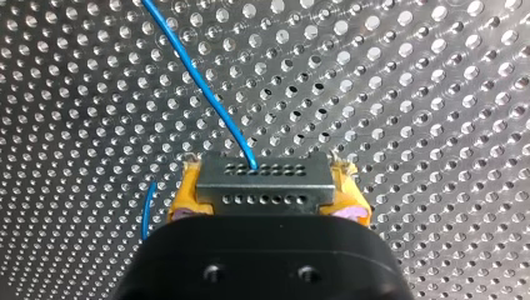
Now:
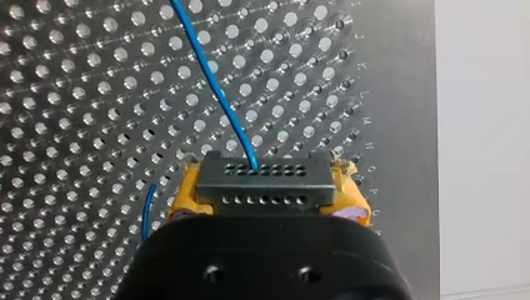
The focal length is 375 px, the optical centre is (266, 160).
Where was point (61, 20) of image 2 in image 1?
out of view
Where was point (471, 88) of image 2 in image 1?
out of view
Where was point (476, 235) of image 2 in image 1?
out of view
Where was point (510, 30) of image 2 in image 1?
out of view
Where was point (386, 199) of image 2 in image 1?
out of view
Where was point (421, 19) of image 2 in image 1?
out of view
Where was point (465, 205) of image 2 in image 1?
out of view
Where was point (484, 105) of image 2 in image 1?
out of view
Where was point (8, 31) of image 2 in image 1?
out of view
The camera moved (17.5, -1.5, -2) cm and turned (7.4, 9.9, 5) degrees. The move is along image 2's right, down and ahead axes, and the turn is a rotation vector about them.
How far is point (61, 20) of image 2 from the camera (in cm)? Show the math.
Same point in image 1: out of view, so can't triangulate
Depth: about 26.1 cm
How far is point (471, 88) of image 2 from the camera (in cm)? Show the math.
Same point in image 1: out of view, so can't triangulate
Depth: about 32.2 cm
